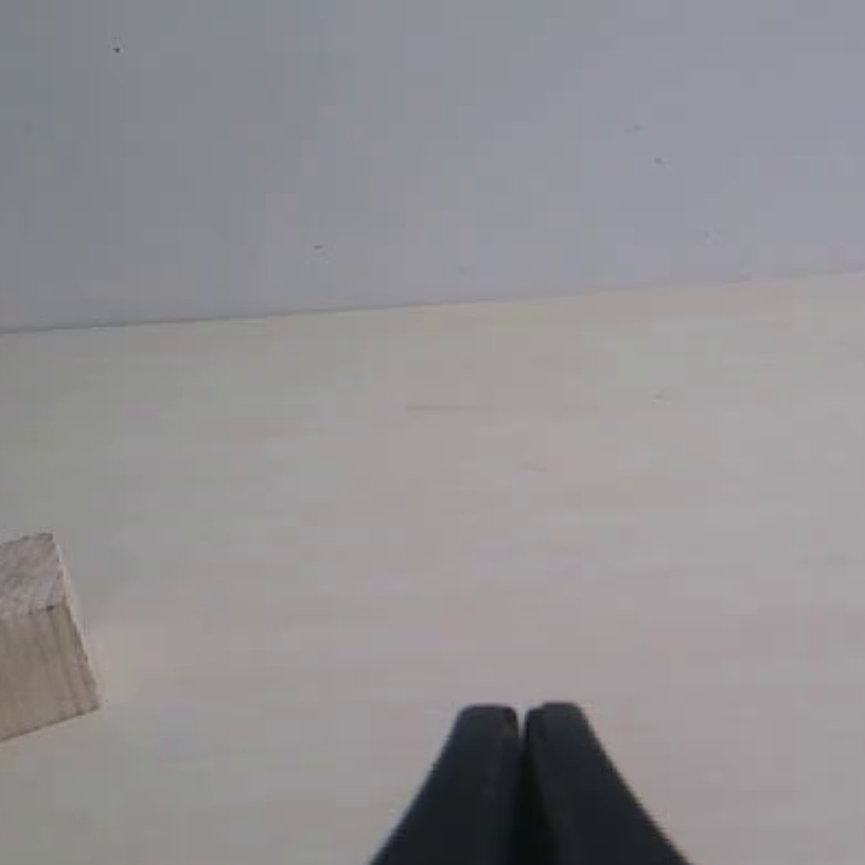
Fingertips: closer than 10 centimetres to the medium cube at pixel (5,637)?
No
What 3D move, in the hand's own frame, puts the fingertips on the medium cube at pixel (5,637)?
16.9 centimetres to the left; 10.4 centimetres down; 23.0 centimetres forward
